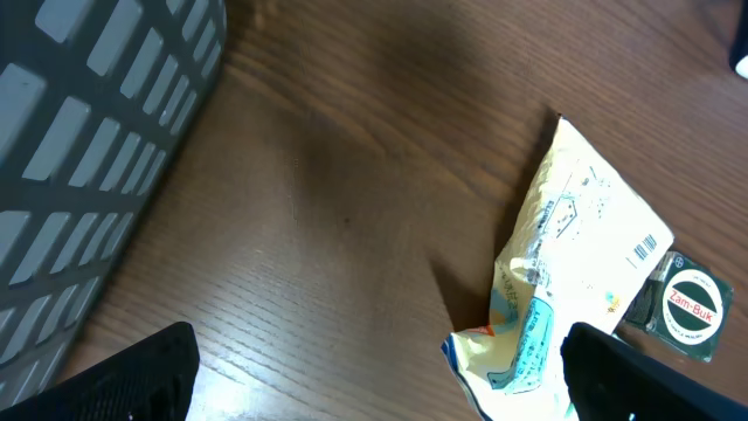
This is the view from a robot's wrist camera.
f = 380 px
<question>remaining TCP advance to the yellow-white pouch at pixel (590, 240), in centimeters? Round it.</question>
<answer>Depth-wise, along the approach, the yellow-white pouch at pixel (590, 240) lies in front of the fingers by 14 cm.</answer>
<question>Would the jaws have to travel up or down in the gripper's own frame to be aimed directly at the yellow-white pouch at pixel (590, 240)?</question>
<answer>In the end effector's frame, the vertical direction toward the yellow-white pouch at pixel (590, 240) is down.</answer>
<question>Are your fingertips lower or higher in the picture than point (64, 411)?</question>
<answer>In the picture, the fingertips appear higher than point (64, 411).</answer>
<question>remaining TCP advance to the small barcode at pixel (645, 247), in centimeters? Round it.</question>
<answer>Depth-wise, along the approach, the small barcode at pixel (645, 247) lies in front of the fingers by 16 cm.</answer>
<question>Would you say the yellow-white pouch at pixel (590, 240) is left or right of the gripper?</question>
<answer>The lateral correction needed for the yellow-white pouch at pixel (590, 240) is to the right.</answer>
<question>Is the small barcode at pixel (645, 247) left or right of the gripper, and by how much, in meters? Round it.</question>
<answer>To line the gripper up with the small barcode at pixel (645, 247), it needs to move 0.19 m to the right.</answer>
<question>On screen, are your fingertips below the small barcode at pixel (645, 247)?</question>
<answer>Yes.</answer>
